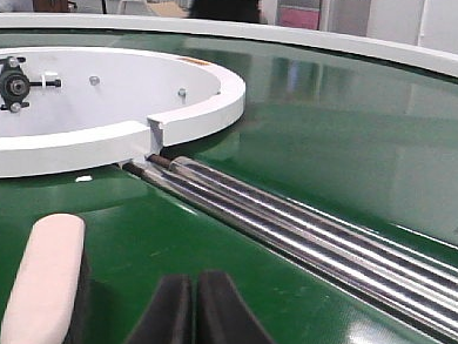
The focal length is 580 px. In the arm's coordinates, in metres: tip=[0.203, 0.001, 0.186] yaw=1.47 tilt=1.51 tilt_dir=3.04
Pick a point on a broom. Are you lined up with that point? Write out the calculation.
Broom: at (31, 331)
Going straight down, the gripper lands: below the picture
Error right in the picture ≈ -0.075 m
Error up in the picture ≈ 0.141 m
Picture right, in the arm's axes = (cos(yaw), sin(yaw)) = (cos(1.47), sin(1.47)) = (0.101, 0.995)
Picture up, in the arm's axes = (-sin(yaw), cos(yaw)) = (-0.995, 0.101)
Move = error right × picture right + error up × picture up = -0.075 × (0.101, 0.995) + 0.141 × (-0.995, 0.101) = (-0.148, -0.060) m
Goal = tip + move = (0.203, 0.001) + (-0.148, -0.060) = (0.055, -0.059) m
Distance to move = √((-0.148)² + (-0.060)²) = 0.160 m
Lined up (within 0.02 m)? 0.160 ≥ 0.02, so no
